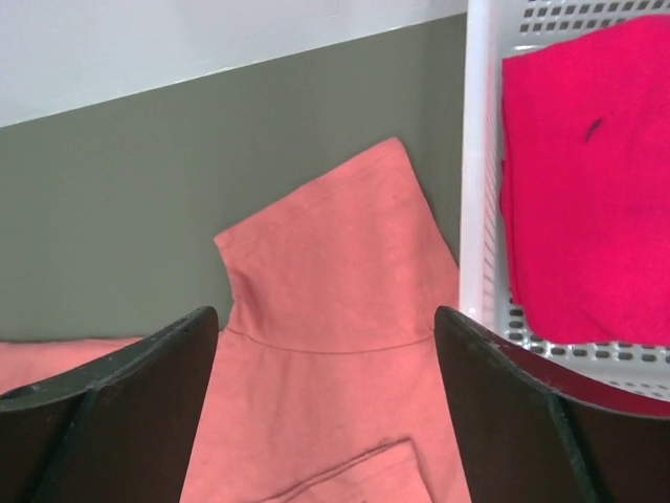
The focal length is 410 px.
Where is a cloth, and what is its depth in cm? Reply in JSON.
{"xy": [584, 201], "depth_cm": 29.4}
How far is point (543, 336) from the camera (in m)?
0.303
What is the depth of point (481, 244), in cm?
24.4
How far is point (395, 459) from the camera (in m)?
0.330
